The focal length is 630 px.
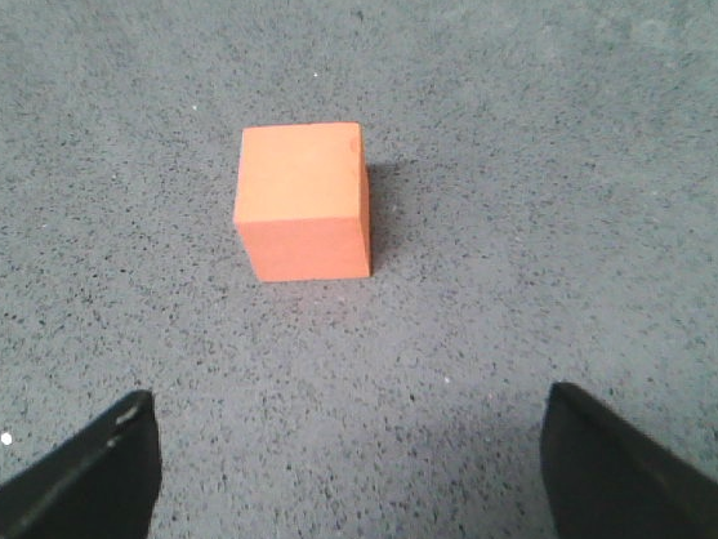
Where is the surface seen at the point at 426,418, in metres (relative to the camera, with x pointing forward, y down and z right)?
(0.308, 0.072, 0.032)

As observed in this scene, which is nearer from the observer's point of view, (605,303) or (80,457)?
(80,457)

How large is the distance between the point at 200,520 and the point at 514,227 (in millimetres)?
221

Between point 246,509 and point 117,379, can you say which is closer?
point 246,509

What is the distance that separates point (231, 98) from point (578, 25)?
24.0 centimetres

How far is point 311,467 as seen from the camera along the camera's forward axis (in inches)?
11.83

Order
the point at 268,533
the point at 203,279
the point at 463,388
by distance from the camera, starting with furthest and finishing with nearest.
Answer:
1. the point at 203,279
2. the point at 463,388
3. the point at 268,533

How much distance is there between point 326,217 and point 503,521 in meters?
0.157

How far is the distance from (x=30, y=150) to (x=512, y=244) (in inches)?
12.31

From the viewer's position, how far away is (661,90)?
1.311ft

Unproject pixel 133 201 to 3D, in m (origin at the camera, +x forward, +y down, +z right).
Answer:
(0.387, -0.041, -0.138)

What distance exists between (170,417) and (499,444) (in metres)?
0.161

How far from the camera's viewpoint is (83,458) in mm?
89

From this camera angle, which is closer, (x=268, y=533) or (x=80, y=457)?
(x=80, y=457)

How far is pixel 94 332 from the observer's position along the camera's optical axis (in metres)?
0.344

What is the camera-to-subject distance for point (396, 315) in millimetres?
336

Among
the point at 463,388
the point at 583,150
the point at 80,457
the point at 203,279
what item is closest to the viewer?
the point at 80,457

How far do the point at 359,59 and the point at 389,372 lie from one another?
0.227m

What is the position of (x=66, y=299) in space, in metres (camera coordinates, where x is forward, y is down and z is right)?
(0.355, 0.017, -0.164)

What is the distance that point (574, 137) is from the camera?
15.22 inches

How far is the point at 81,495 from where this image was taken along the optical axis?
85 mm

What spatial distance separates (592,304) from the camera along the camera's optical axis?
331mm

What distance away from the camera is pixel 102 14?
47.9 cm
